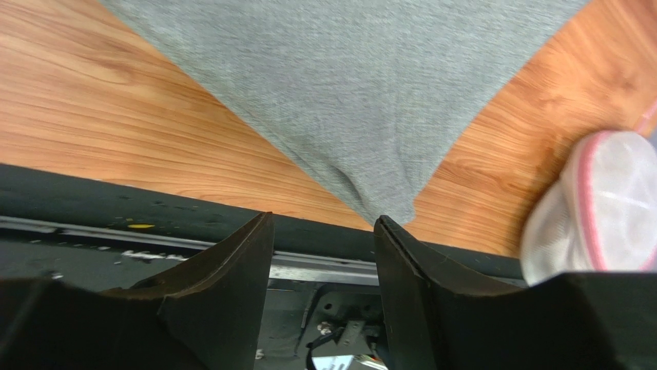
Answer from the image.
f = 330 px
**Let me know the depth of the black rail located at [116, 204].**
It's roughly 18.1 centimeters from the lens.

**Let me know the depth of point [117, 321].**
It's roughly 4.6 centimeters from the lens.

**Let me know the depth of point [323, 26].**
It's roughly 17.1 centimeters from the lens.

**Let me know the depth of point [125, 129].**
It's roughly 16.4 centimeters from the lens.

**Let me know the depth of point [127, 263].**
It's roughly 19.0 centimeters from the lens.

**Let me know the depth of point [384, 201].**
It's roughly 20.1 centimeters from the lens.

